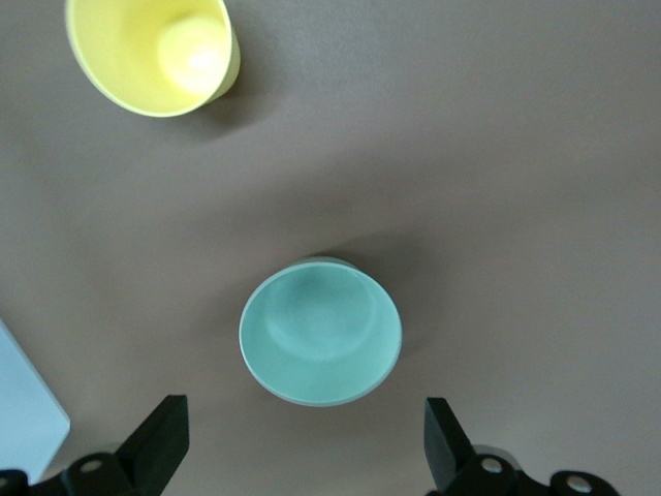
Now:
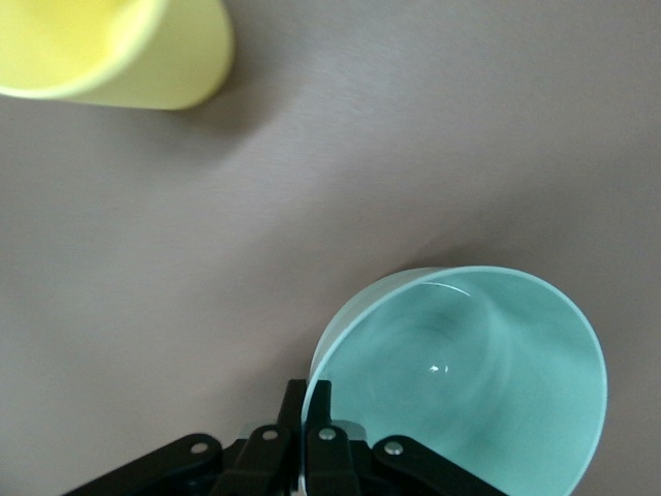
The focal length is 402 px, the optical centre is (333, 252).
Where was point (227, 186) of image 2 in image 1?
[212, 156]
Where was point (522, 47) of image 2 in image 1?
[406, 128]
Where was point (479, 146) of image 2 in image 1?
[369, 176]
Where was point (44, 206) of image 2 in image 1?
[81, 131]
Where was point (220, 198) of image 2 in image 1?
[205, 162]
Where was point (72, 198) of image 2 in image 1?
[103, 133]
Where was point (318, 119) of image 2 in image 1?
[279, 132]
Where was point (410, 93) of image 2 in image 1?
[337, 134]
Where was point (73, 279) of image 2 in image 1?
[90, 185]
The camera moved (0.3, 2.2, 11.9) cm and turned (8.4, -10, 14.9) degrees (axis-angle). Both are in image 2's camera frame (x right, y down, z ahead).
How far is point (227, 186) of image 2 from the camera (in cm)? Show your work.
Same point in image 1: (212, 156)
Lens distortion: small
Corrected for the turn = (212, 156) rotated by (-8.4, 10, -14.9) degrees = (274, 242)
Disparity in y = 242 - 186 = 56 px
Pixels from centre = 242 - 252 = -10 px
Depth = (focal length · move down - pixels from centre · move ahead) / disparity = (402 · 2.2 - (-10) · 11.9) / 56 = (884.4 - (-119)) / 56 = 1003.4 / 56 = 17.9 cm
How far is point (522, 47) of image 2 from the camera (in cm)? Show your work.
Same point in image 1: (406, 128)
Lens distortion: small
Corrected for the turn = (406, 128) rotated by (-8.4, 10, -14.9) degrees = (449, 162)
Disparity in y = 162 - 47 = 115 px
Pixels from centre = 162 - 252 = -90 px
Depth = (focal length · move down - pixels from centre · move ahead) / disparity = (402 · 2.2 - (-90) · 11.9) / 115 = (884.4 - (-1071)) / 115 = 1955.4 / 115 = 17.0 cm
